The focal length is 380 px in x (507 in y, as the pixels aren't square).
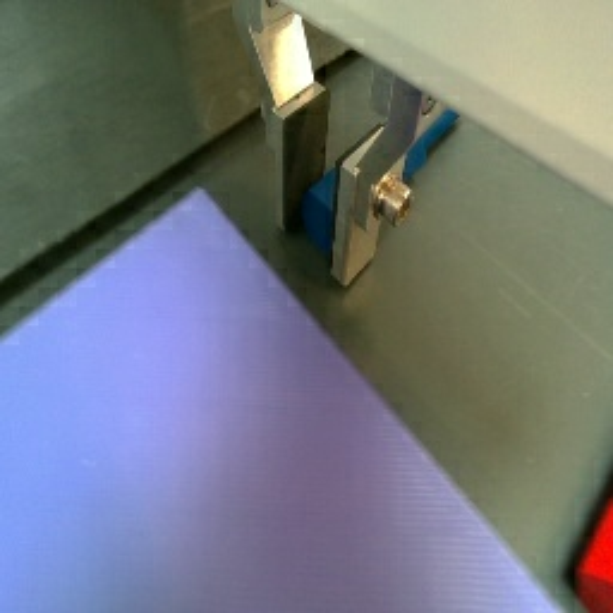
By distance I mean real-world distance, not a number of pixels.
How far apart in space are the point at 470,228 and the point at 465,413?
0.213 feet

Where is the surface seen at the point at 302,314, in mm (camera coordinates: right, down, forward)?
(1, 1, 74)

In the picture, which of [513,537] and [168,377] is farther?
[513,537]

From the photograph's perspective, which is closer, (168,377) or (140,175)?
(168,377)

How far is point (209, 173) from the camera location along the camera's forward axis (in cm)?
17.3

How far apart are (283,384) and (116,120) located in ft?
0.424

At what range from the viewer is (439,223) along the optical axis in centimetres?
15.9

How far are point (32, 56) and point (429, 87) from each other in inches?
5.73

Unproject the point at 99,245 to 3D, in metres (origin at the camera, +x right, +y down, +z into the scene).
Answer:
(-0.083, -0.020, 0.154)

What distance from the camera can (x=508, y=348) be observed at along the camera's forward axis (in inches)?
5.22

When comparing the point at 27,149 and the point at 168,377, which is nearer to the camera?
the point at 168,377

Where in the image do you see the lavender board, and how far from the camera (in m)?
[216,434], 0.063 m

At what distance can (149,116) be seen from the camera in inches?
6.18

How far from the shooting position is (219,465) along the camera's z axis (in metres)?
0.061

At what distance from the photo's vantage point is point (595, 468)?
0.375 ft

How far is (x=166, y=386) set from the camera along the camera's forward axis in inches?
2.65

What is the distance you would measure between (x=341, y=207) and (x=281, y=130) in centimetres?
3.1

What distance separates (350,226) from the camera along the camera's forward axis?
13.0 centimetres
